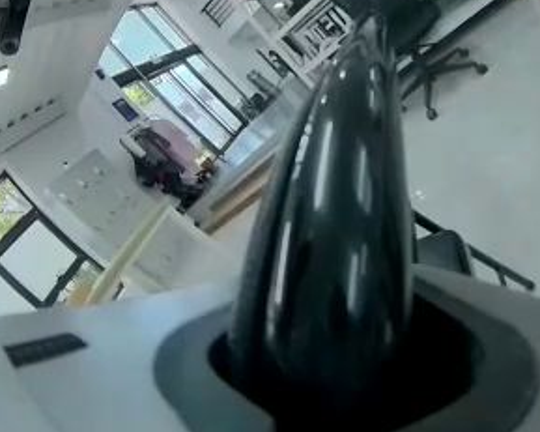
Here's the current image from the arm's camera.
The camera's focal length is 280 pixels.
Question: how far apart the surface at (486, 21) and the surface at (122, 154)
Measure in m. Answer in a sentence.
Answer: I'd say 4.98 meters.

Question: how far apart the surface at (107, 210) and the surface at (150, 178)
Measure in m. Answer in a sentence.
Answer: I'd say 0.94 meters.

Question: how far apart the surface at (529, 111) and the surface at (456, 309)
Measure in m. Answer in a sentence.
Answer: I'd say 1.28 meters.

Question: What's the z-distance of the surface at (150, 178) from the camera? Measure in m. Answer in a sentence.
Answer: I'd estimate 4.39 meters.

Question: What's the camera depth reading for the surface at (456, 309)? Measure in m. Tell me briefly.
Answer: 0.07 meters or so.

